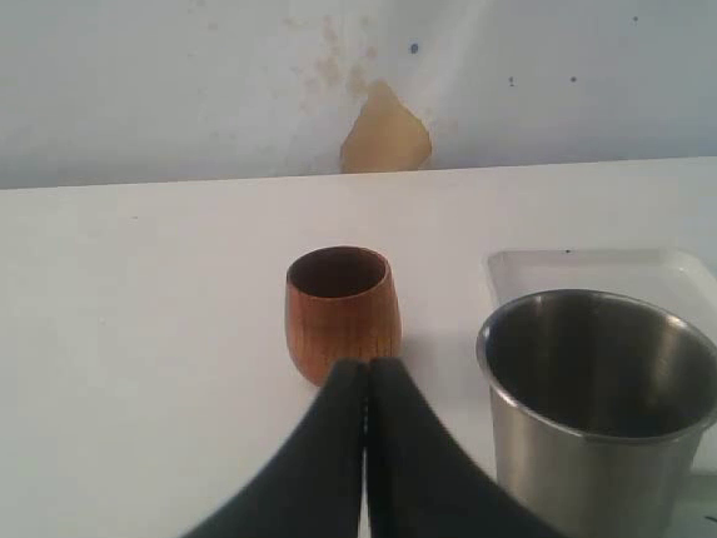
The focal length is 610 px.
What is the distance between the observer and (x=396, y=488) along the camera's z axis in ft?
0.25

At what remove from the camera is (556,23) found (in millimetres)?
625

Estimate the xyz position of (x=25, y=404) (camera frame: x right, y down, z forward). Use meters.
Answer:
(-0.220, 0.089, 0.417)

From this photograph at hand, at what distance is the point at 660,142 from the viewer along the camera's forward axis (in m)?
0.72

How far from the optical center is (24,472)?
373 mm

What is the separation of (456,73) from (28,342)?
48.1 cm

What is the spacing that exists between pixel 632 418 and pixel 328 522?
0.29 meters

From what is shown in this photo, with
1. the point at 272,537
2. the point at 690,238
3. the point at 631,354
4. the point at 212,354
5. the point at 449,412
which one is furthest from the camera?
the point at 690,238

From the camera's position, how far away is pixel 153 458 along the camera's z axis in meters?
0.38

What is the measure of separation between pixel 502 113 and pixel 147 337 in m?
0.45

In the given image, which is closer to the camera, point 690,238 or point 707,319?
point 707,319

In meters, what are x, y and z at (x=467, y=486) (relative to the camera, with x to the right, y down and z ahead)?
(0.013, 0.026, 0.076)

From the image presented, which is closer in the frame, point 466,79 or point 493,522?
point 493,522

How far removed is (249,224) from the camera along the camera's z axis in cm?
61.5

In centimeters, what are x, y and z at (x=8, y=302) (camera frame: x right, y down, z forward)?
(-28.9, 2.7, 51.5)

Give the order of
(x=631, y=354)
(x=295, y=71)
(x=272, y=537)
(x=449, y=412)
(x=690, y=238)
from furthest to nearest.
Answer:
(x=295, y=71) → (x=690, y=238) → (x=449, y=412) → (x=631, y=354) → (x=272, y=537)

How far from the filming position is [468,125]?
70.1 centimetres

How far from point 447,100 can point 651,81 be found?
221 mm

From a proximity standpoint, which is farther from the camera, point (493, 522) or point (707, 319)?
point (707, 319)

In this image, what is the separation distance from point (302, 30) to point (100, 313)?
343 millimetres

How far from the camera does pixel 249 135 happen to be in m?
0.71

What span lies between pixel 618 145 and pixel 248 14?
44.6 centimetres

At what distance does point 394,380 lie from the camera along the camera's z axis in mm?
106
